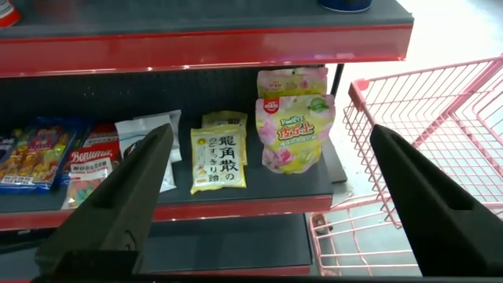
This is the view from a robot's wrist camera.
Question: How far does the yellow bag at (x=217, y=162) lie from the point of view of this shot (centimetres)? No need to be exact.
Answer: About 64cm from the camera.

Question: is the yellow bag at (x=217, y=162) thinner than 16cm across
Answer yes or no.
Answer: yes

